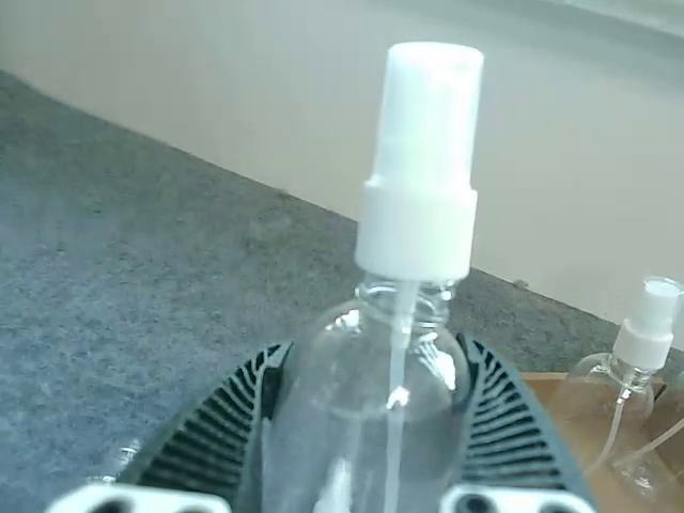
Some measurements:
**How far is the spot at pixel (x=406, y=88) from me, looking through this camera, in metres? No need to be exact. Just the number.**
0.08

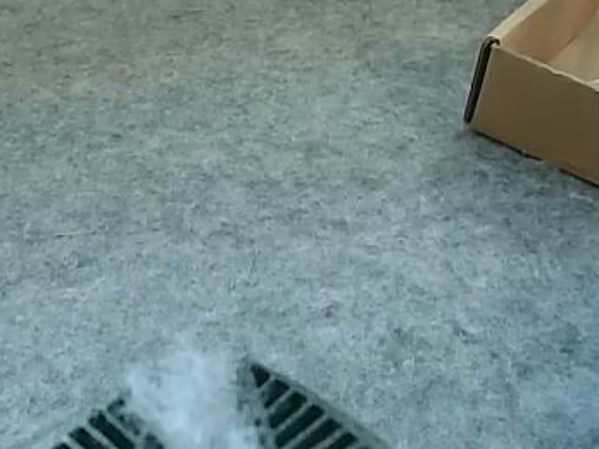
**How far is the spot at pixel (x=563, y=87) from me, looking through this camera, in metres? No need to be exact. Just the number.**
0.29

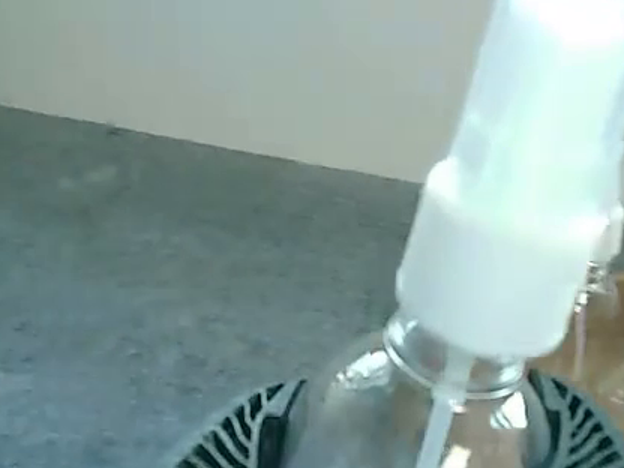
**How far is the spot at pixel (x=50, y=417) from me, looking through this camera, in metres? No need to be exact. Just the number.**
0.30

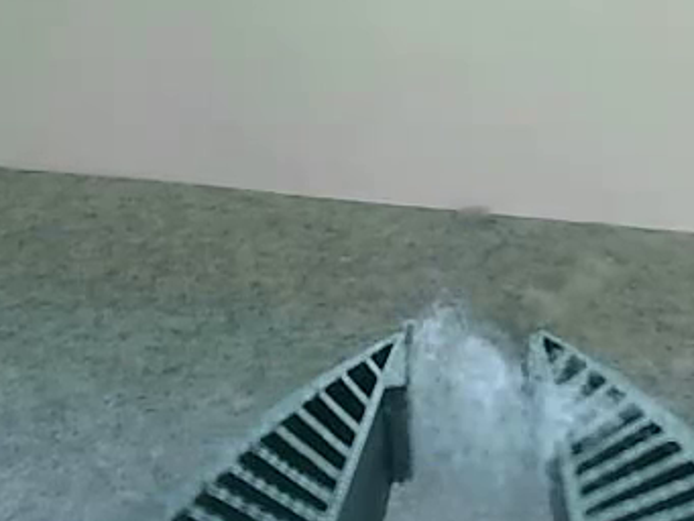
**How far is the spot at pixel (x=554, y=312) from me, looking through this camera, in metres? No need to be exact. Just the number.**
0.47

